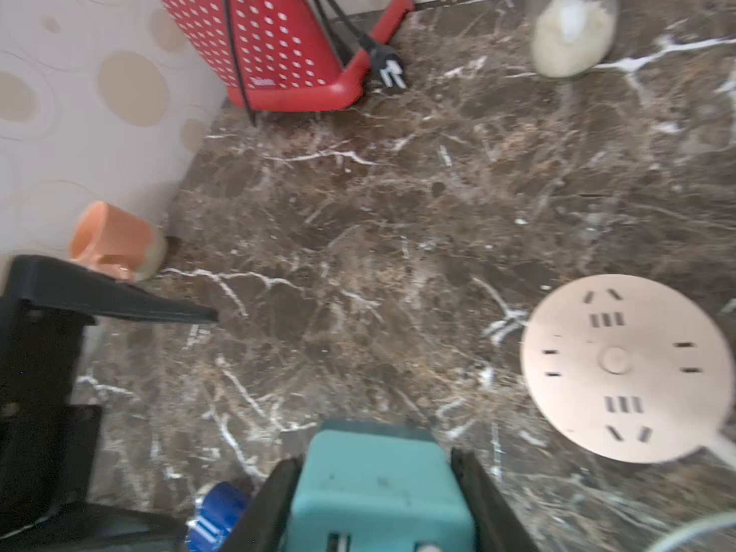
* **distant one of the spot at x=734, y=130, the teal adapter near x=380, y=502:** spot at x=734, y=130
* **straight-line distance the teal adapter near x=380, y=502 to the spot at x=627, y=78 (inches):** 13.8
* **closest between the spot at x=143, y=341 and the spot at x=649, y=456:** spot at x=649, y=456
